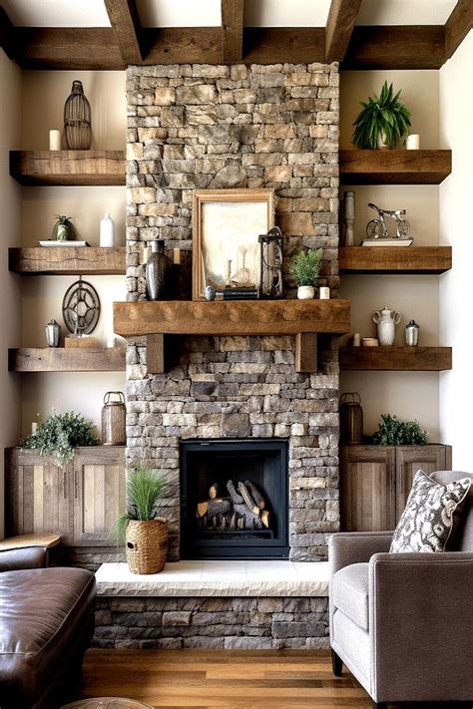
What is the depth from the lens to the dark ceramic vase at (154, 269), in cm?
420.3
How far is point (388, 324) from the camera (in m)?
4.602
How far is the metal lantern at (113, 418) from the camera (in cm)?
452.0
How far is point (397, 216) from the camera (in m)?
4.637
